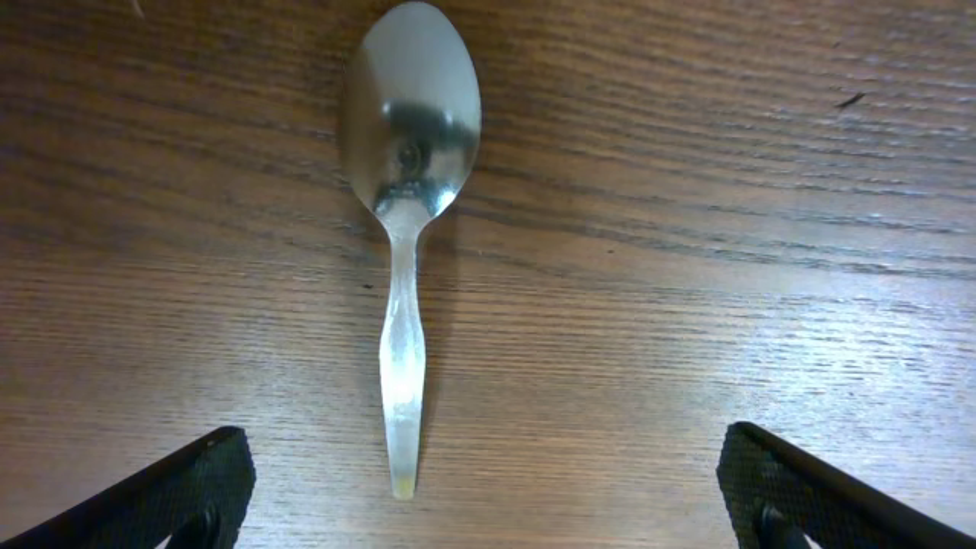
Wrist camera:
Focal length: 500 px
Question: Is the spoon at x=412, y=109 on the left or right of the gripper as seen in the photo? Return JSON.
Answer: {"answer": "left"}

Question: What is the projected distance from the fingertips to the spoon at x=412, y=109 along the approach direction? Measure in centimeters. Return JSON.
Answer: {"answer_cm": 2.5}

